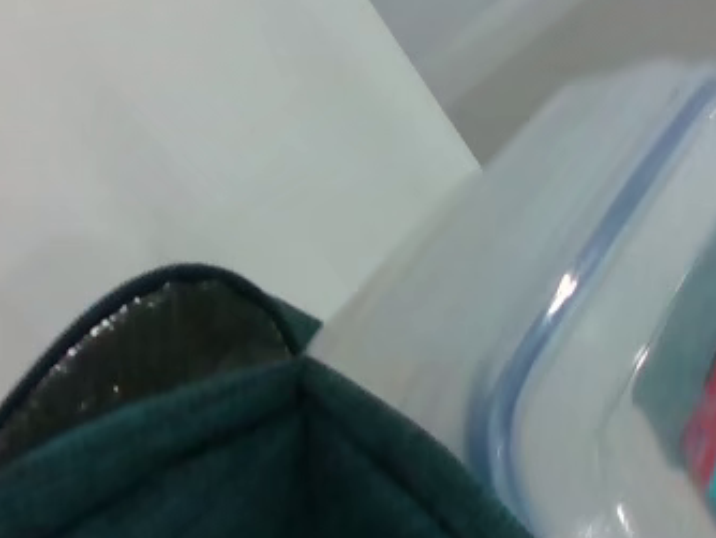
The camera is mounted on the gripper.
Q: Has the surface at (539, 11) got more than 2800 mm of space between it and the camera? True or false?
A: false
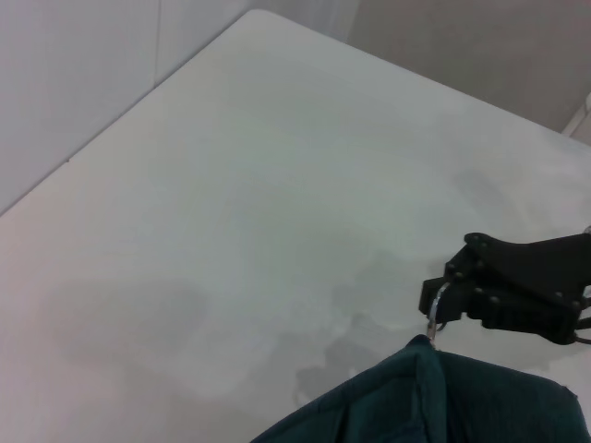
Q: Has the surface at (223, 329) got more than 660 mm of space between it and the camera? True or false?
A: false
